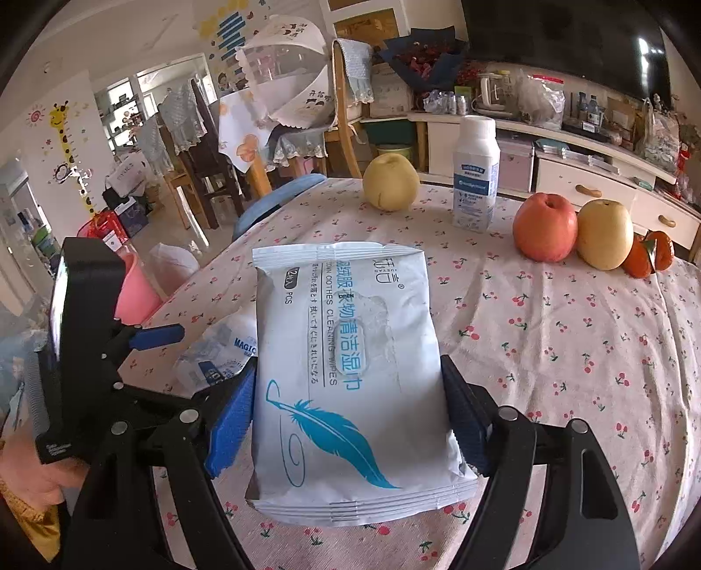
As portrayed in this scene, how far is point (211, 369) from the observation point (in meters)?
0.186

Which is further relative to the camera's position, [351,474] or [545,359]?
[545,359]

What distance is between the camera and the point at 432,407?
93mm

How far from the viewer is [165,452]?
0.048 meters

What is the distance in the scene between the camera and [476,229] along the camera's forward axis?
11.61 inches

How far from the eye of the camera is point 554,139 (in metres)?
0.812

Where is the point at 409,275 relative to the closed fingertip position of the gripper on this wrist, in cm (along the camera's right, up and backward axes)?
(2.8, 4.4, -0.6)

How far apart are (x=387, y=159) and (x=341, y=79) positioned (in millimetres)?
1075

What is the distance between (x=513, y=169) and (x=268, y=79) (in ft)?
4.164

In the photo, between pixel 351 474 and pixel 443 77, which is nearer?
pixel 351 474

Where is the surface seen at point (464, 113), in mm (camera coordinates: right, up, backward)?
(516, 815, -969)

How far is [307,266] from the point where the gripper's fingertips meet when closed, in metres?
0.054

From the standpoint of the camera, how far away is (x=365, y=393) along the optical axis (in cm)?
9.5

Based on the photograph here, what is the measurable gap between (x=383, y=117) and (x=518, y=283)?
1.404 metres

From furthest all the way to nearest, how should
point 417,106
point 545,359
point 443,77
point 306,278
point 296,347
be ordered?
point 417,106 > point 443,77 > point 545,359 > point 306,278 > point 296,347

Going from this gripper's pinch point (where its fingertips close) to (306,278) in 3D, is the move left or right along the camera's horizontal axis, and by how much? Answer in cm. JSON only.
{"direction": "left", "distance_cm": 2.3}

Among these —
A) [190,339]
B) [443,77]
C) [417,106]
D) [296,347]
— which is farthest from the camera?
[417,106]

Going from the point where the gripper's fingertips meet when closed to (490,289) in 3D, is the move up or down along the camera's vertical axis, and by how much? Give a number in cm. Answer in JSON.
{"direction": "up", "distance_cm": 3.8}

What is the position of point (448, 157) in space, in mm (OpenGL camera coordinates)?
(474, 658, -1159)

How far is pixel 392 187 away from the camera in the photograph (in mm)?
328

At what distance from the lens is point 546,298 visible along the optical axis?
0.672 ft

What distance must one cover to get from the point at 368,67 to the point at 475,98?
596mm

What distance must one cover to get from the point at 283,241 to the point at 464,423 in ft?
1.076

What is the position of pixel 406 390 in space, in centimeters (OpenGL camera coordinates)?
(2.1, -3.8, -9.7)

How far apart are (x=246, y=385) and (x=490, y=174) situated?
0.950 ft

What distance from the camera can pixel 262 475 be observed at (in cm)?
7.4

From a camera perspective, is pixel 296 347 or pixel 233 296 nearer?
pixel 296 347
